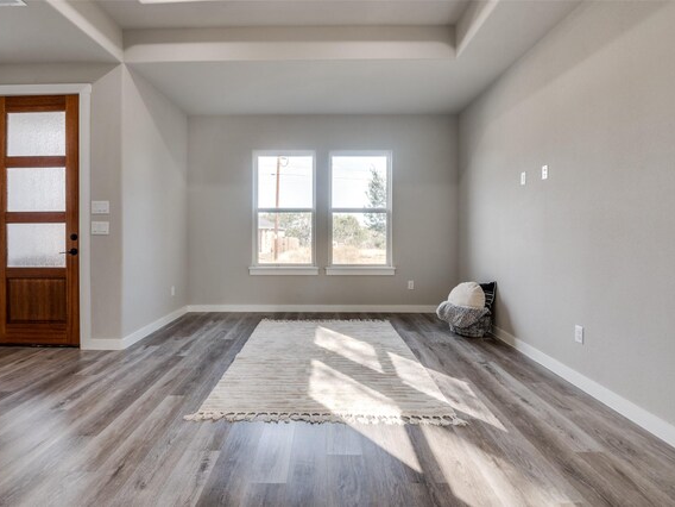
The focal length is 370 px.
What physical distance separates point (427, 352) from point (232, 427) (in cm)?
194

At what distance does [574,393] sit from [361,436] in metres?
1.59

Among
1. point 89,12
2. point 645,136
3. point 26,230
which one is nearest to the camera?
point 645,136

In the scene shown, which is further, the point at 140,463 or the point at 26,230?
the point at 26,230

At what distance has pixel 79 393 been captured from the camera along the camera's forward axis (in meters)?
2.43

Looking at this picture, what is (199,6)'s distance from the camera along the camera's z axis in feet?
10.0

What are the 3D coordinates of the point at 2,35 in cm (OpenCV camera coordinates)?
(-272, -177, 288)

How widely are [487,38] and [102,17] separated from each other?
3262mm

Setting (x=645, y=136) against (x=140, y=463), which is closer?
(x=140, y=463)

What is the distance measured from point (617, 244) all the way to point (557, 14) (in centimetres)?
176

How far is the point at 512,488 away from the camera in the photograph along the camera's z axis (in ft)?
5.15

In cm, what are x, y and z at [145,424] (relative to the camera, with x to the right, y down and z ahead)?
(-108, 96, 203)

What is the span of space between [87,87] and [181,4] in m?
1.20

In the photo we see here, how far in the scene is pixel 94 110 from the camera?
3354 mm

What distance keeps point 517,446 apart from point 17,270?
14.3 ft

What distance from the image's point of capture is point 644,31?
213 cm

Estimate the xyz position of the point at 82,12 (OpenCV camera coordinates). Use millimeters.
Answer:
(-2017, -1902, 2834)

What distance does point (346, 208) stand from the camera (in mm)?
5164

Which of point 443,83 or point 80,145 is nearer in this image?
point 80,145

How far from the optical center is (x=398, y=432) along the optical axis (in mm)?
1997

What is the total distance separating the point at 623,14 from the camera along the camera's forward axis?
2271mm

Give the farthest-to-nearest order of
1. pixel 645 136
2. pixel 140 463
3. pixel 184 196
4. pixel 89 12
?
pixel 184 196 → pixel 89 12 → pixel 645 136 → pixel 140 463

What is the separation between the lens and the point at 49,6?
8.37 ft
